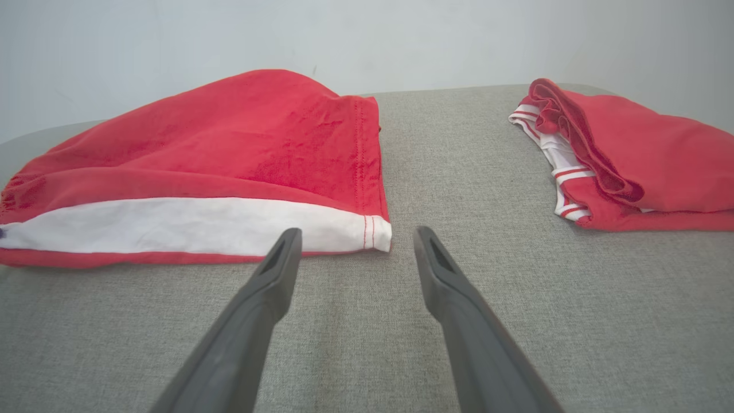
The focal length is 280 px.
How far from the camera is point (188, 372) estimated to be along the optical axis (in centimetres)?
6.0

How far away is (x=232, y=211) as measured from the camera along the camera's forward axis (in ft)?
0.61

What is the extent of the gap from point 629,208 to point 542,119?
11.1 cm

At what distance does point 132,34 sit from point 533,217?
2.432 ft

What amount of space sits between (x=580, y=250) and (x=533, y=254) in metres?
0.03

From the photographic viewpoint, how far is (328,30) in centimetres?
51.0

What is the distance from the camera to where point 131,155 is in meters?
0.23

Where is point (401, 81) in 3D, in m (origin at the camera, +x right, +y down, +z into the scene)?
(0.069, -0.297, 0.566)

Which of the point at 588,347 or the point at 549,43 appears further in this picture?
the point at 549,43

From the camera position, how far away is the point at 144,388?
0.498 ft

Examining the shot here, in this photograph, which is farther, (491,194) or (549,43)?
(549,43)

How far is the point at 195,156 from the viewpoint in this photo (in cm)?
20.8

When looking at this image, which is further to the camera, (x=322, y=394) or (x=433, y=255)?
(x=322, y=394)

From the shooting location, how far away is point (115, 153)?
228 millimetres

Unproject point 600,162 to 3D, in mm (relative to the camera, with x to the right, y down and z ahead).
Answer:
(166, -47, 197)

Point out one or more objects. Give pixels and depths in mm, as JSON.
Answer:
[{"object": "garment", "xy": [218, 166], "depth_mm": 204}]

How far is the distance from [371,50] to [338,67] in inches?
2.87

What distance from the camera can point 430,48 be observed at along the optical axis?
0.53 m
